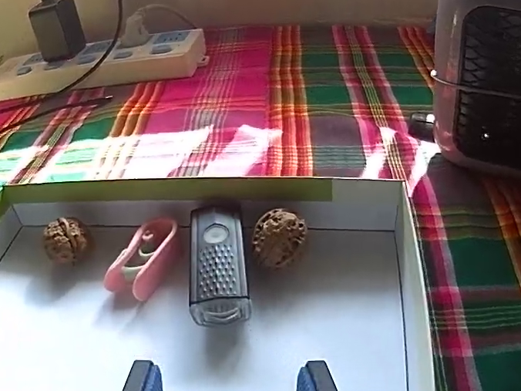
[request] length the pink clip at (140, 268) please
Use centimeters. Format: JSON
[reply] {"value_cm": 4.6}
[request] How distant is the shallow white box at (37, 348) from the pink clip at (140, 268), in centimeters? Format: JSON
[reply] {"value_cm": 6.8}
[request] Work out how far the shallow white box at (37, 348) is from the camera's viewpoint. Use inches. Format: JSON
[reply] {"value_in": 8.9}
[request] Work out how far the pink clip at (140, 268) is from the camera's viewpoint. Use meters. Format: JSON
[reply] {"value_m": 0.239}
